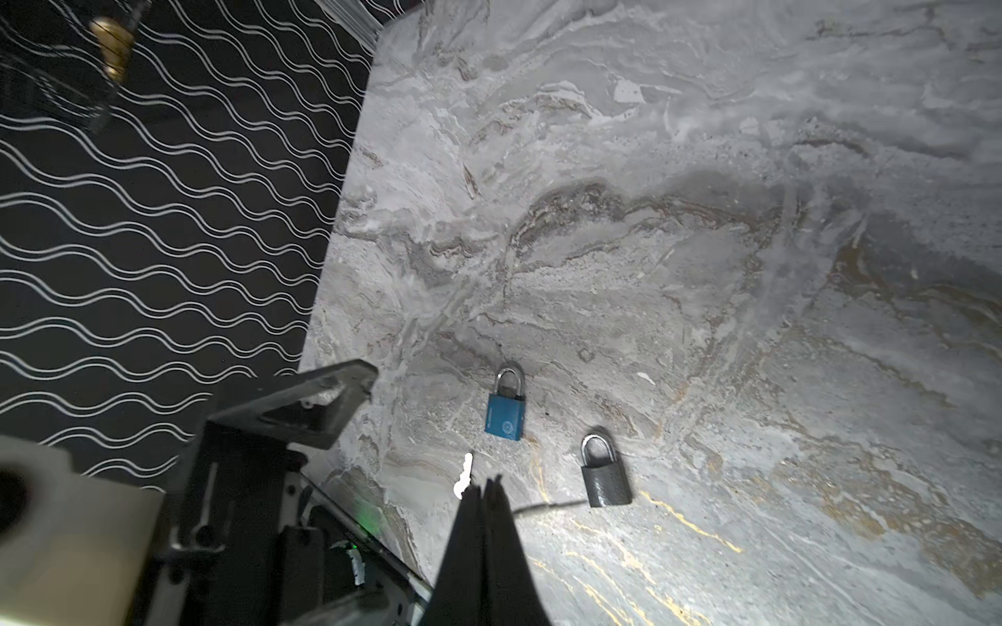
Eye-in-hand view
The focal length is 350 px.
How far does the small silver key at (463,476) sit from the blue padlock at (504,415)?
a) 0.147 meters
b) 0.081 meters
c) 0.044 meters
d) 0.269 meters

b

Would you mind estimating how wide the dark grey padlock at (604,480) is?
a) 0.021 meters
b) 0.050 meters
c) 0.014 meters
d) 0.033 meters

d

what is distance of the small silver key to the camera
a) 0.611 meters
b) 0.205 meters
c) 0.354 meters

c

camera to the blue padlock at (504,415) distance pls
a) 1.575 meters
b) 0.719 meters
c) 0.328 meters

c

